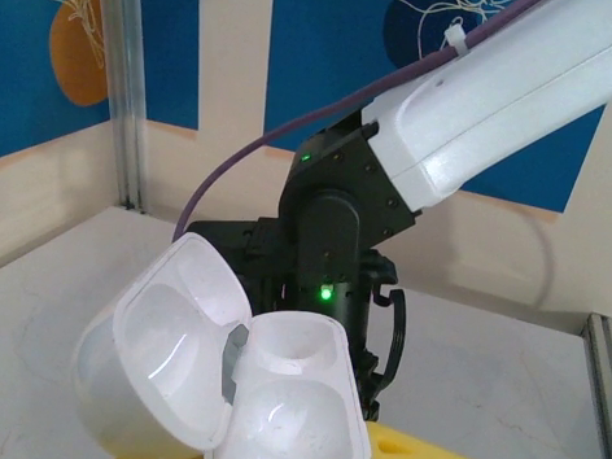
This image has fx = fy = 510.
To push the lid aside, should the gripper travel along the right or left part of the frame?
Left

To group a napkin with the lid, which side of the photo, left or right, should it be placed on?
Left

Which way, right or left, should you tell someone standing behind the camera and facing the same way to turn so the white case at 174,387 is straight ahead?
Left

